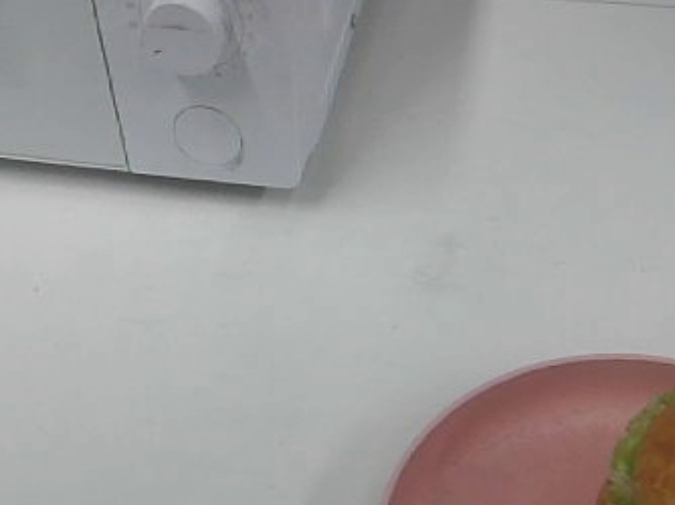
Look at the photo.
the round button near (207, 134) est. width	3 cm
